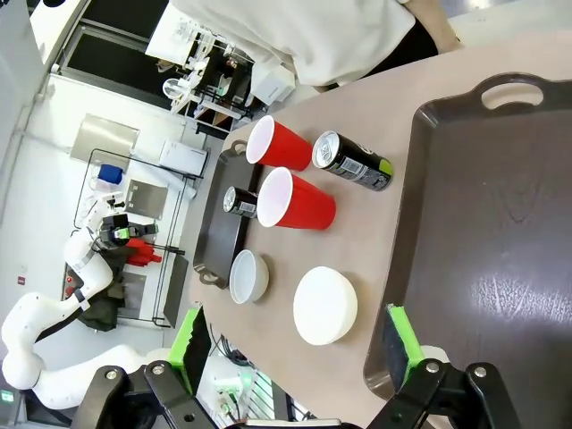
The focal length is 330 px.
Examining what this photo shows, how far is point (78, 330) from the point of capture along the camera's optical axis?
3986mm

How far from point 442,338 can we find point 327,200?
28.2 centimetres

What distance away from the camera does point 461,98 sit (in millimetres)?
339

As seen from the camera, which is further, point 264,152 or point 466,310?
point 264,152

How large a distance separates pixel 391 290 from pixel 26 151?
4.939m

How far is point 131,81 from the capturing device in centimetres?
423.9

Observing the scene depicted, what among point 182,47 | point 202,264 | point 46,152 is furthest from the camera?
point 46,152

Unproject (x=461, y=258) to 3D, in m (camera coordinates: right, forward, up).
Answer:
(0.209, 0.337, -0.040)

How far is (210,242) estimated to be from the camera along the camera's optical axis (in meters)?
0.997

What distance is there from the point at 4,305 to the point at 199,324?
520.3cm

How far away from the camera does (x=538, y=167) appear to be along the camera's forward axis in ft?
0.858

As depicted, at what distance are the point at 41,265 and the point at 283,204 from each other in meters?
4.663

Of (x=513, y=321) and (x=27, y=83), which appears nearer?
(x=513, y=321)

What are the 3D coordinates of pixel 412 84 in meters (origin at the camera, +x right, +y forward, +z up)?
(0.202, 0.441, 0.214)

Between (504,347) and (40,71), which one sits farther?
(40,71)

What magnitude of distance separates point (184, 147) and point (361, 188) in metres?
4.486

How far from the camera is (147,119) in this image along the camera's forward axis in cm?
432.6

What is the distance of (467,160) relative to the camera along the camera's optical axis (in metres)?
0.347

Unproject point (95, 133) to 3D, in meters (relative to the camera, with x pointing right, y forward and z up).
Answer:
(-2.626, 3.984, 1.279)

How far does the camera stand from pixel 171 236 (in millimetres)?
4632

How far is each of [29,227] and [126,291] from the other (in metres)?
1.712

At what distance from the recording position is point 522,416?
0.723 ft

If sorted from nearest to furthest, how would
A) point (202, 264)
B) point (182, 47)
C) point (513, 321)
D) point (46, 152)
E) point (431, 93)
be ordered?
point (513, 321), point (431, 93), point (202, 264), point (182, 47), point (46, 152)
